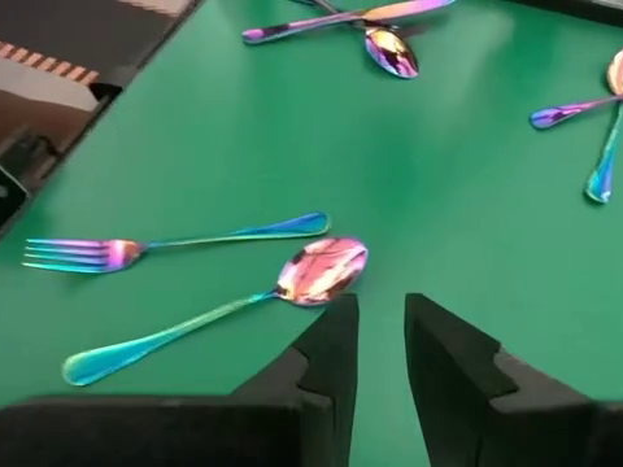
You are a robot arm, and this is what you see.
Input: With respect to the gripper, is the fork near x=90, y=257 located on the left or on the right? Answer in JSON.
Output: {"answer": "left"}
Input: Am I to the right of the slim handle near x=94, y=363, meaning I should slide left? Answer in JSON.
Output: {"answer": true}
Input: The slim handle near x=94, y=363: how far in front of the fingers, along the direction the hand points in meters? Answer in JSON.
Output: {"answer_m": 0.113}
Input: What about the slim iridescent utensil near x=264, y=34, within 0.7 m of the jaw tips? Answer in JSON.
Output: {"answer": true}
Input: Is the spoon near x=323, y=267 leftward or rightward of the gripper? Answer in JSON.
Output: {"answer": "left"}
